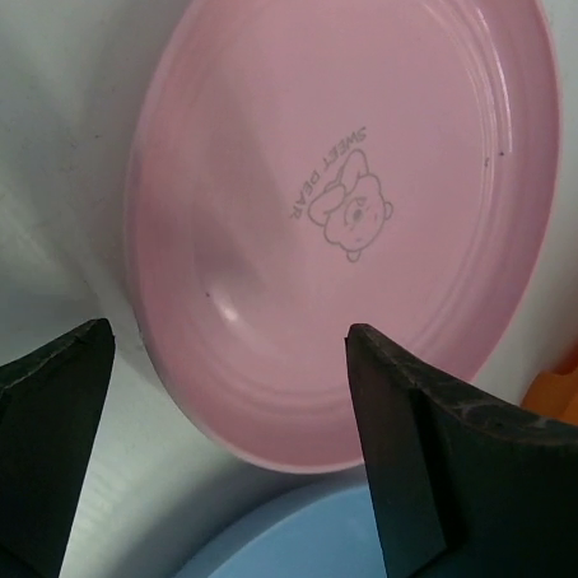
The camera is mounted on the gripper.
fingertip advance needed to reach the pink plate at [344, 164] - 7.4 centimeters
TCP lateral offset to the pink plate - 4.3 centimeters to the right
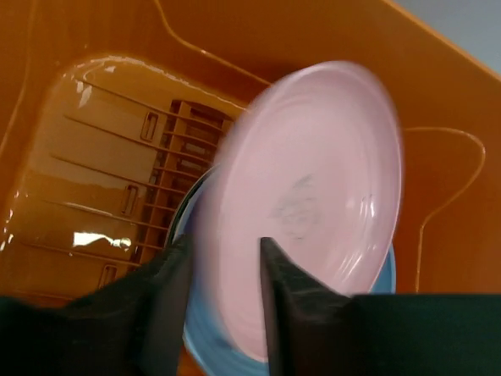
fingertip advance needed to reach the bin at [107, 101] - 14.5 centimeters
TCP lateral offset to the bin - 9.8 centimeters to the left
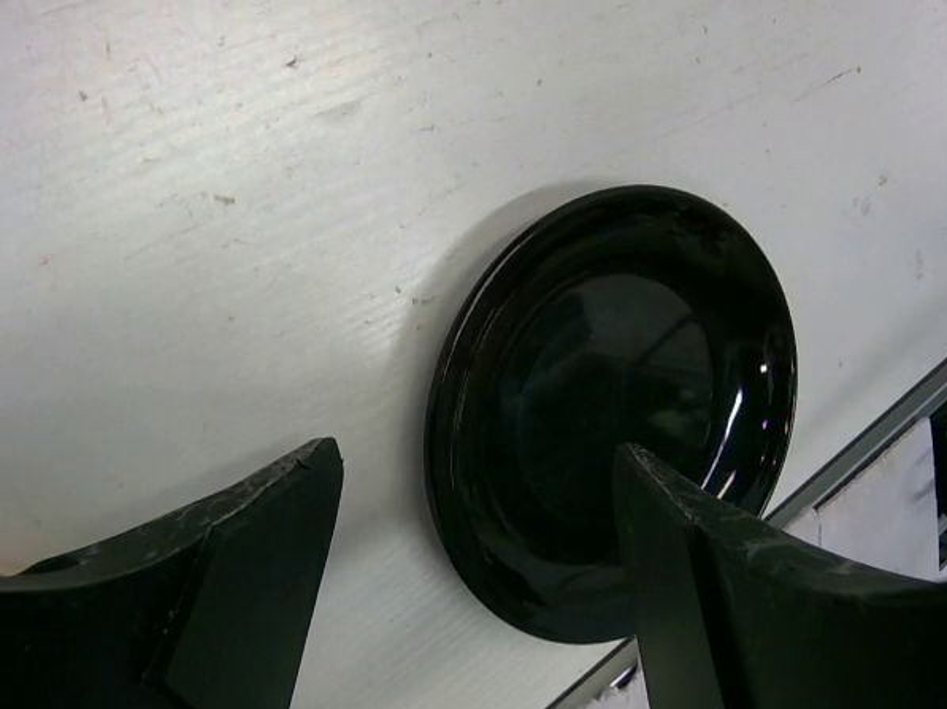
fingertip advance needed to reach the glossy black round plate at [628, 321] - 6.6 centimeters
TCP lateral offset to the glossy black round plate - 4.9 centimeters to the right
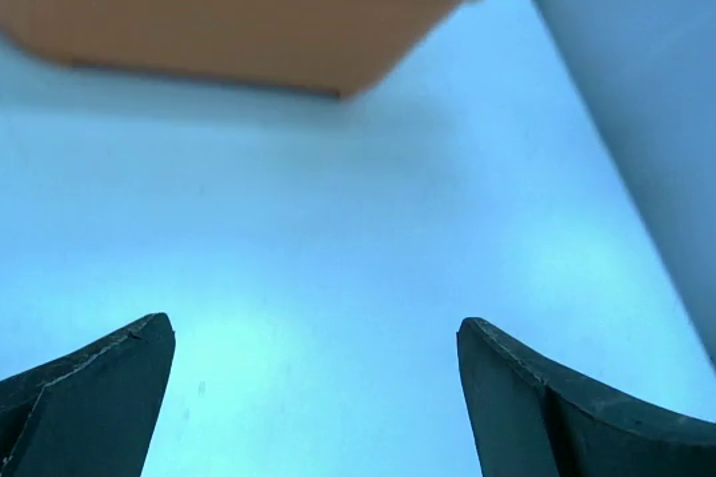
fingertip advance needed to reach the bin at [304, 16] - 29.9 centimeters
TCP lateral offset to the bin - 1.6 centimeters to the left
